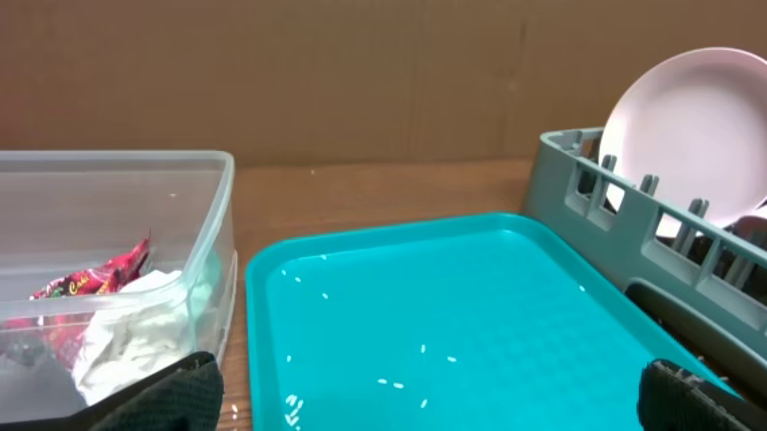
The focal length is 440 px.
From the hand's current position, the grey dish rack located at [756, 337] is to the right.
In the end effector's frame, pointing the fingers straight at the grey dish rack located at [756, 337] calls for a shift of 227 mm to the right and 133 mm down.
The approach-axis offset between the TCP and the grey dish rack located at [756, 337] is 166 mm.
